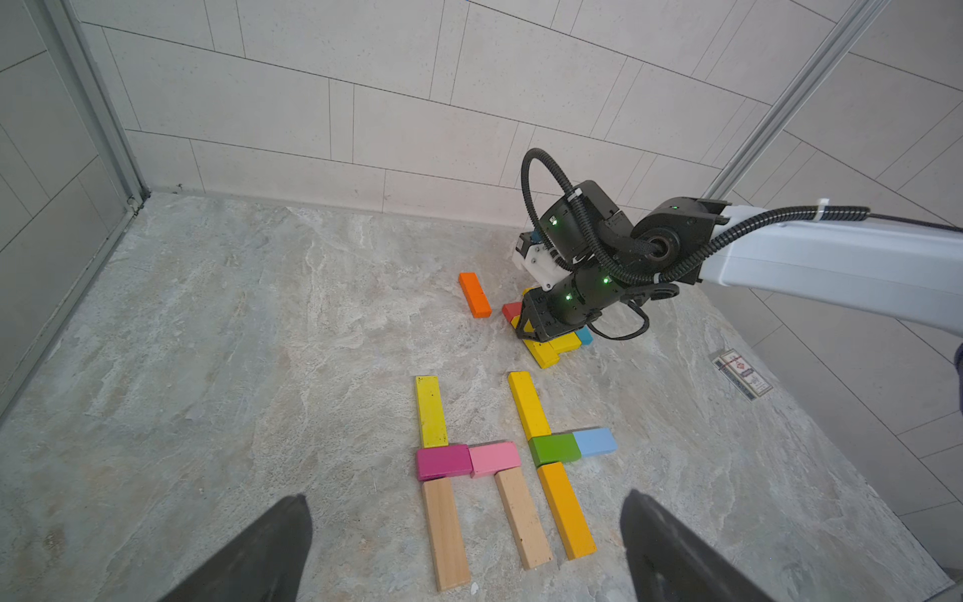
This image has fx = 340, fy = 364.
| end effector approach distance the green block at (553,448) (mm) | 238 |
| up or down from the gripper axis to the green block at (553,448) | down |
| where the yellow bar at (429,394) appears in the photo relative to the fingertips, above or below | above |
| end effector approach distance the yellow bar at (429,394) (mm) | 268 |
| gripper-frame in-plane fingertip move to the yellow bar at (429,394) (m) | left 0.05, then down 0.18 |
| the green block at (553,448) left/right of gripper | right |
